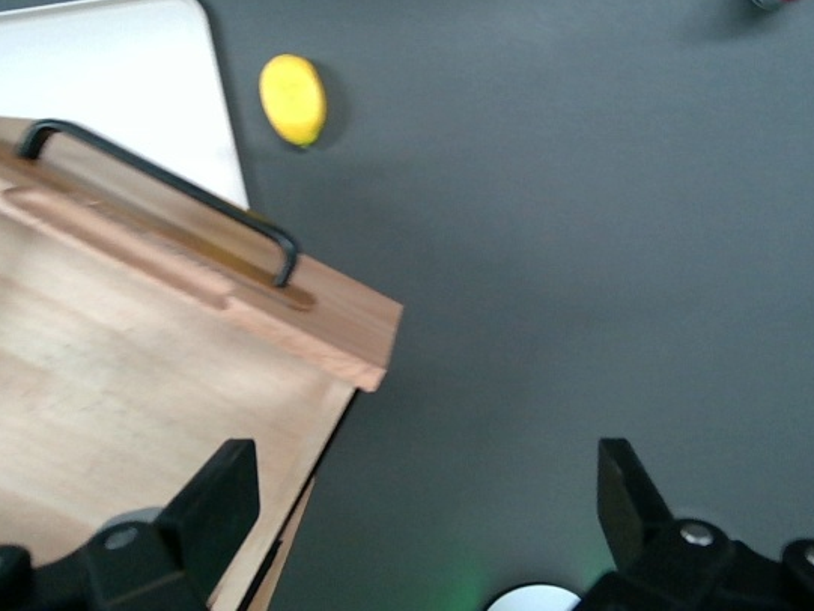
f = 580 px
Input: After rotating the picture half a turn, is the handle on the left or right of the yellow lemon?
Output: right
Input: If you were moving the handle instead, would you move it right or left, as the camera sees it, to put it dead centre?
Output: right
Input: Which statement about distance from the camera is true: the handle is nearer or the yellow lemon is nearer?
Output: the handle is nearer
